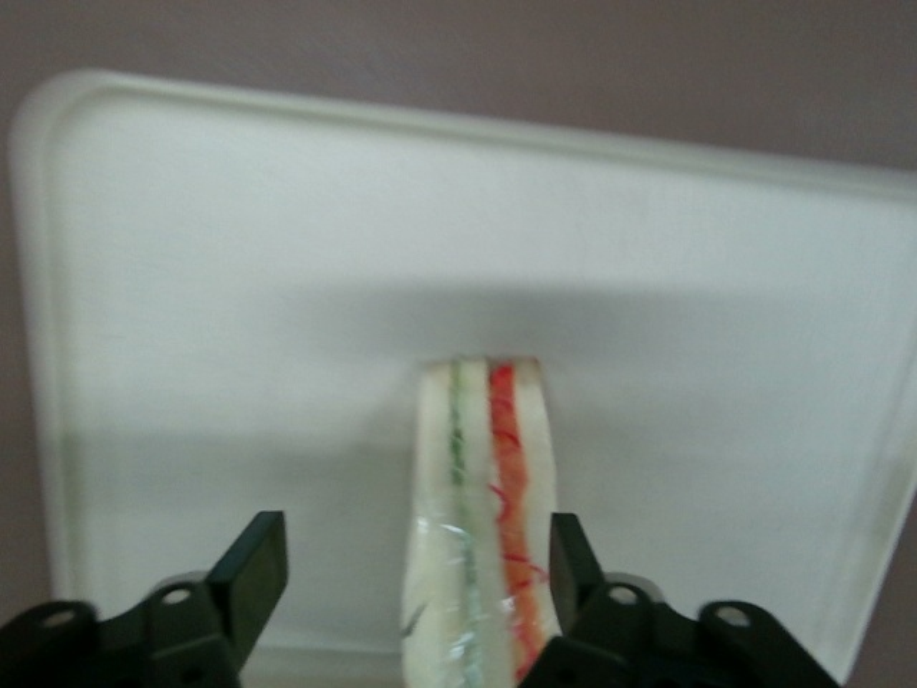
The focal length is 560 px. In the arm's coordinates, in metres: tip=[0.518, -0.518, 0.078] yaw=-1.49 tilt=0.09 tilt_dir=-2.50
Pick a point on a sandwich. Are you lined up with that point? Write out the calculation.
Sandwich: pixel (485, 488)
Spot straight below the gripper: (424, 448)
Offset right in the image ≈ 0.022 m
Offset up in the image ≈ -0.008 m
Image right, in the arm's axes = (cos(yaw), sin(yaw)) = (cos(-1.49), sin(-1.49)) = (0.081, -0.997)
Image up, in the arm's axes = (-sin(yaw), cos(yaw)) = (0.997, 0.081)
Move = offset right × image right + offset up × image up = 0.022 × (0.081, -0.997) + (-0.008) × (0.997, 0.081) = (-0.006, -0.023) m
Target = tip + move = (0.518, -0.518) + (-0.006, -0.023) = (0.512, -0.541) m
Distance to move = √((-0.006)² + (-0.023)²) = 0.024 m
Lined up (within 0.02 m)? 0.024 ≥ 0.02, so no
